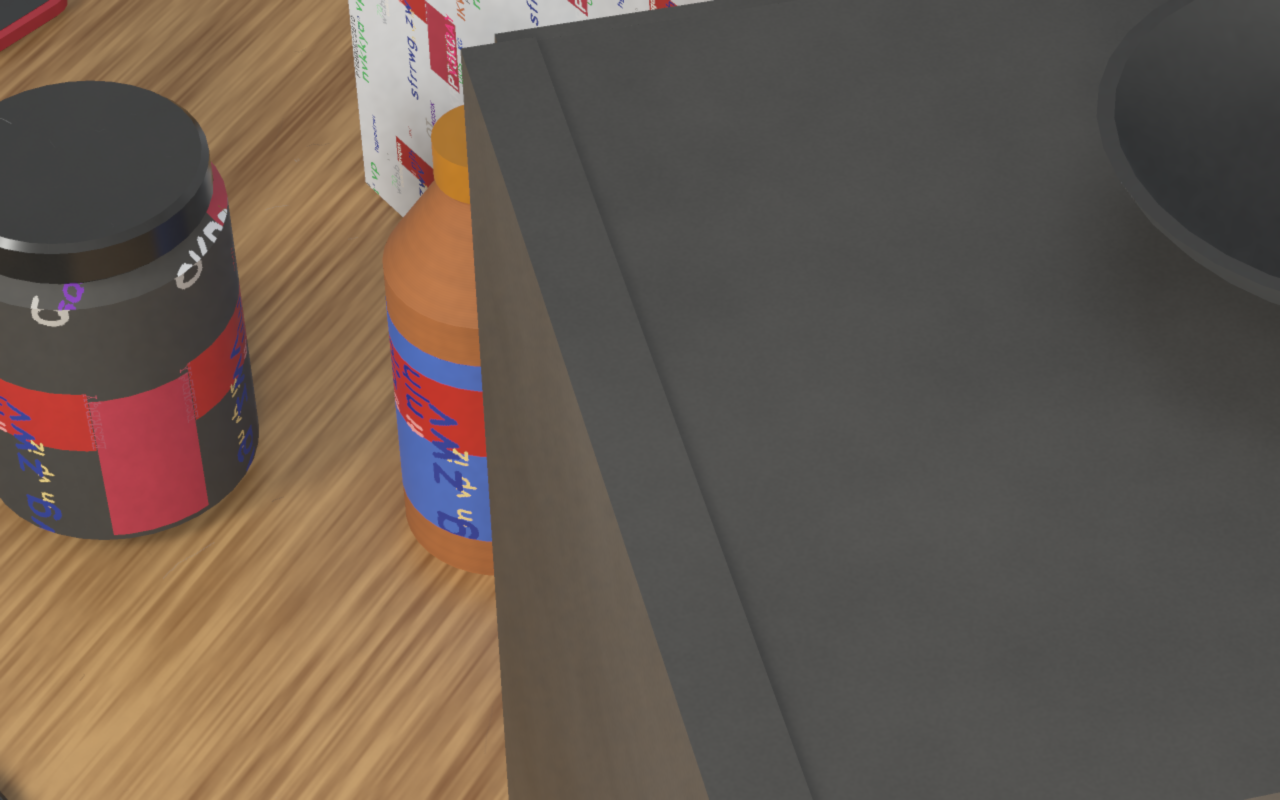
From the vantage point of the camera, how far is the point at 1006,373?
0.489m

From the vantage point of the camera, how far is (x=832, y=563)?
1.505ft

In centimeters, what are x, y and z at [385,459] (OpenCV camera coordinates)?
(-8.0, 1.9, 93.5)

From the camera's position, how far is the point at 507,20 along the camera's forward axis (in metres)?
0.892

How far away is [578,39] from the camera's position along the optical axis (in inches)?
21.92

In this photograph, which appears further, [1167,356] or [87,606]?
[87,606]

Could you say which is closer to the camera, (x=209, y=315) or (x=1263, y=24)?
(x=1263, y=24)

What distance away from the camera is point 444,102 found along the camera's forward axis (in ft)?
3.125

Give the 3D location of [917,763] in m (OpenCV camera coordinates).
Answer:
(0.040, 0.053, 0.430)

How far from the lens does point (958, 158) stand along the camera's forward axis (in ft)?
1.739

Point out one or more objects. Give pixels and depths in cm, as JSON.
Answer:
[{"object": "jar", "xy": [117, 315], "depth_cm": 84.3}]

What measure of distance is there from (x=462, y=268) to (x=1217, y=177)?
342mm

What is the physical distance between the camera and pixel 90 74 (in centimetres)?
108.1

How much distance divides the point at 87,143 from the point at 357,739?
18.9 centimetres

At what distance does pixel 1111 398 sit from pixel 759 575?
0.231 feet

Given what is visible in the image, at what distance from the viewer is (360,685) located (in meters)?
0.867

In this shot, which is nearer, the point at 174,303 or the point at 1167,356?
the point at 1167,356

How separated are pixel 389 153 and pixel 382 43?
0.047m
